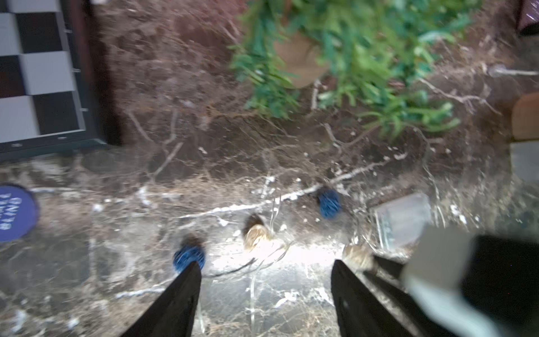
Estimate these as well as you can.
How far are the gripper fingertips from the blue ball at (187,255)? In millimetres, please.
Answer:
I estimate 138 millimeters.
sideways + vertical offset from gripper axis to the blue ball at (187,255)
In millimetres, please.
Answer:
It's 82 millimeters left and 83 millimeters down.
